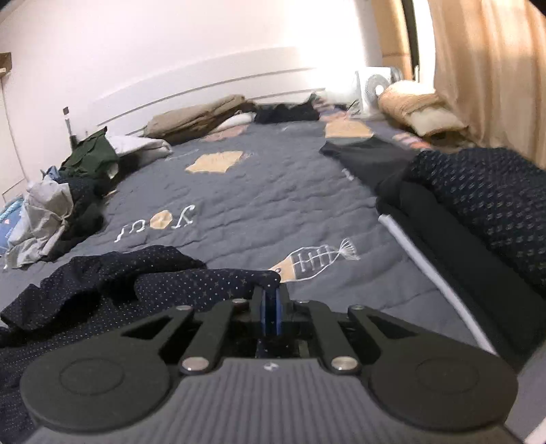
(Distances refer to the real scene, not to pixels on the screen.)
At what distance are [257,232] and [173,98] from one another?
59.97 inches

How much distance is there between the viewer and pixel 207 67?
4.654 feet

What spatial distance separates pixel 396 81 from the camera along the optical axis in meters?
1.350

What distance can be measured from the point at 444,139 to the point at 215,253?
130.0 cm

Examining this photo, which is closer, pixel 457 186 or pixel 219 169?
pixel 457 186

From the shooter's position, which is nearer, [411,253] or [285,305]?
[285,305]

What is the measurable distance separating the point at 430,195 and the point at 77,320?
1.687 feet

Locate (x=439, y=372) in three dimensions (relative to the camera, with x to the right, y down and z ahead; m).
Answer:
(0.042, 0.035, 0.045)

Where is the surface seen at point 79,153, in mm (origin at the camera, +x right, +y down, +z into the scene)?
(-872, -345, 880)

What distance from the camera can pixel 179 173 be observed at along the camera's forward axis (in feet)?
2.711

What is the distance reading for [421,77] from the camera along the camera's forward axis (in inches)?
49.26

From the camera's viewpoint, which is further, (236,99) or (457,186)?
(236,99)

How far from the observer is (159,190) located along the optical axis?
0.708 metres

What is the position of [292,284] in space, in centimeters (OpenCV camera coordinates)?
(2.7, 6.7, 30.4)

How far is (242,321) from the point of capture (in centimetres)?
8.9

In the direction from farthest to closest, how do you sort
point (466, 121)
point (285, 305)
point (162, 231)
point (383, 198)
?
point (466, 121) → point (162, 231) → point (383, 198) → point (285, 305)

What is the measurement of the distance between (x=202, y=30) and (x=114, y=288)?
1.780 meters

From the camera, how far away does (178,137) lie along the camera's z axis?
1.284 meters

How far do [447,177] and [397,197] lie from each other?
9.7 centimetres

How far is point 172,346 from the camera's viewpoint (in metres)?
0.065

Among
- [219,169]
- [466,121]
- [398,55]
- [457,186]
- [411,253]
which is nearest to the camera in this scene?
[457,186]

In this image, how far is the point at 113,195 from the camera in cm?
79.1

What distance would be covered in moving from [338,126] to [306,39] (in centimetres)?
105.6
